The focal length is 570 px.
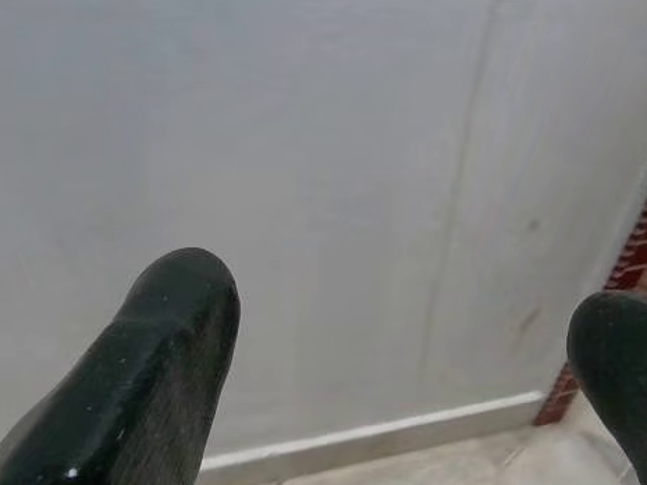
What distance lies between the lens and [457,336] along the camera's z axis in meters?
0.840

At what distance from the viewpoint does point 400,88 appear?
574 mm

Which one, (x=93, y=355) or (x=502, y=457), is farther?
(x=502, y=457)

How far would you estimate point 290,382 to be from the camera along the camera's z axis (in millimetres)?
791

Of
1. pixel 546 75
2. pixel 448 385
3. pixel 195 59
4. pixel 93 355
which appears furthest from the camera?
pixel 448 385

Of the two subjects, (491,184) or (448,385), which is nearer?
(491,184)

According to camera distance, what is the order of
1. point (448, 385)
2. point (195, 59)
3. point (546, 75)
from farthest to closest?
point (448, 385), point (546, 75), point (195, 59)

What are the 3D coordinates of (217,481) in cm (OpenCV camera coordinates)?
(-15.9, 36.1, 85.5)

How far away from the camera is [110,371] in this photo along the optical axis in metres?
0.066

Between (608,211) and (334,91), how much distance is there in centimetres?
46.5

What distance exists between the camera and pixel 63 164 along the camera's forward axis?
0.530 meters

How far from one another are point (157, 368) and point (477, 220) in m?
0.682

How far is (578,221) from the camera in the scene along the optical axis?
773 millimetres

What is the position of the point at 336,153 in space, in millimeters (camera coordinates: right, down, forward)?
(14, -93, 599)

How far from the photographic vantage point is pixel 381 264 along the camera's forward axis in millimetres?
711

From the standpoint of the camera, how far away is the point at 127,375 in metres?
0.065

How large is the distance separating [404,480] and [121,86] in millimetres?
740

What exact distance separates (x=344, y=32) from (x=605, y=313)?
1.584 ft

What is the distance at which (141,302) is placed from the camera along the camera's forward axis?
0.083m

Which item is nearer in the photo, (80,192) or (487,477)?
(80,192)

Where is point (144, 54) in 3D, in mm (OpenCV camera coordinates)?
(-148, -156, 494)

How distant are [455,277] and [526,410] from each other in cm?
40.5

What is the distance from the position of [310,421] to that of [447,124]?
1.619 feet
